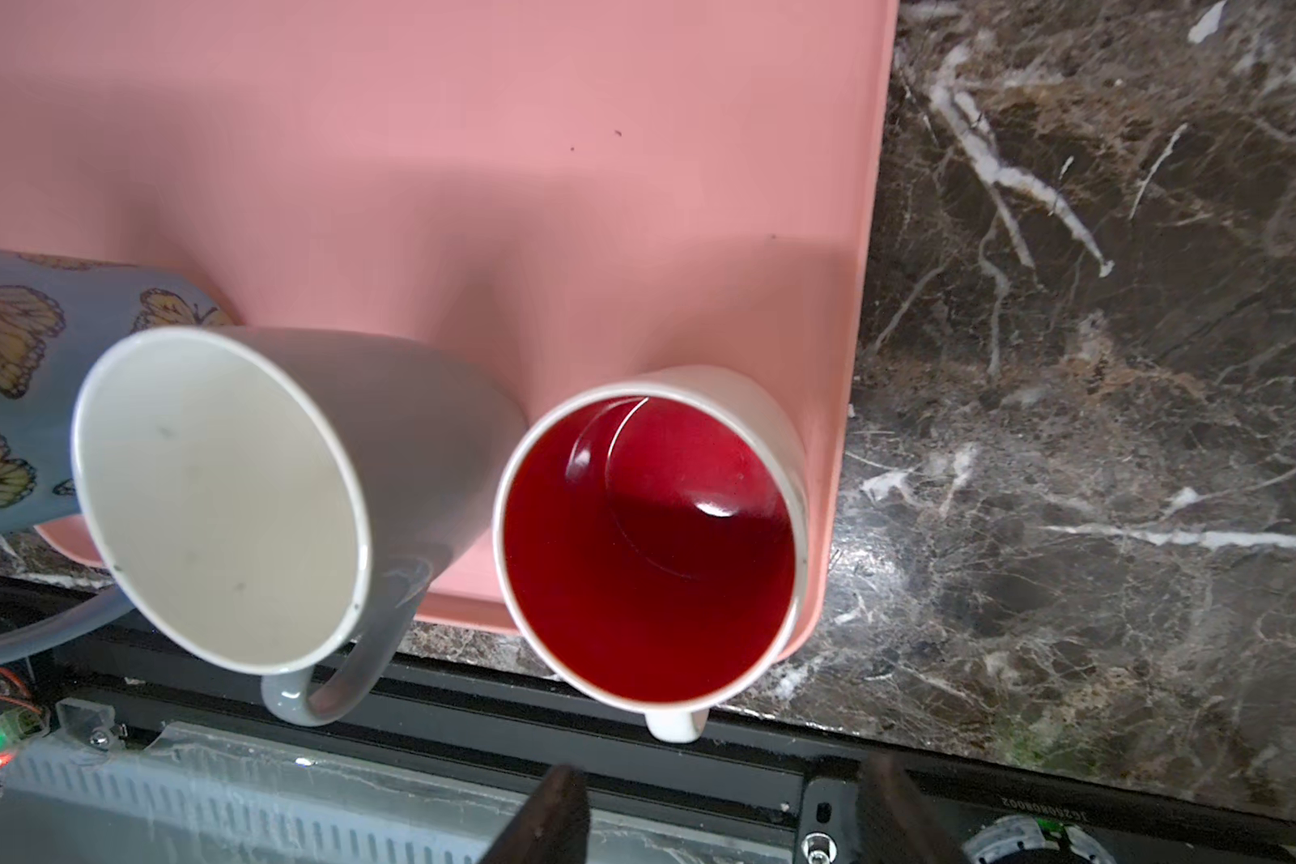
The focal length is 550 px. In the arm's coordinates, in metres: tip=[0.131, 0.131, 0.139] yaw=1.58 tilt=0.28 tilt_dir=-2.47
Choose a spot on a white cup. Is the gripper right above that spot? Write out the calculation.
White cup: pixel (285, 463)
Spot straight below the gripper: (756, 626)
Error right in the image ≈ -0.156 m
Error up in the image ≈ 0.034 m
Image right, in the arm's axes = (cos(yaw), sin(yaw)) = (cos(1.58), sin(1.58)) = (-0.009, 1.000)
Image up, in the arm's axes = (-sin(yaw), cos(yaw)) = (-1.000, -0.009)
Move = error right × image right + error up × image up = -0.156 × (-0.009, 1.000) + 0.034 × (-1.000, -0.009) = (-0.033, -0.156) m
Goal = tip + move = (0.131, 0.131) + (-0.033, -0.156) = (0.098, -0.025) m
Distance to move = √((-0.033)² + (-0.156)²) = 0.159 m
Lined up (within 0.02 m)? 0.159 ≥ 0.02, so no
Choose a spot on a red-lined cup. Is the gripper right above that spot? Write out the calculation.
Red-lined cup: pixel (652, 491)
Spot straight below the gripper: (756, 626)
Error right in the image ≈ -0.049 m
Error up in the image ≈ 0.016 m
Image right, in the arm's axes = (cos(yaw), sin(yaw)) = (cos(1.58), sin(1.58)) = (-0.009, 1.000)
Image up, in the arm's axes = (-sin(yaw), cos(yaw)) = (-1.000, -0.009)
Move = error right × image right + error up × image up = -0.049 × (-0.009, 1.000) + 0.016 × (-1.000, -0.009) = (-0.016, -0.049) m
Goal = tip + move = (0.131, 0.131) + (-0.016, -0.049) = (0.115, 0.082) m
Distance to move = √((-0.016)² + (-0.049)²) = 0.052 m
Lined up (within 0.02 m)? 0.052 ≥ 0.02, so no
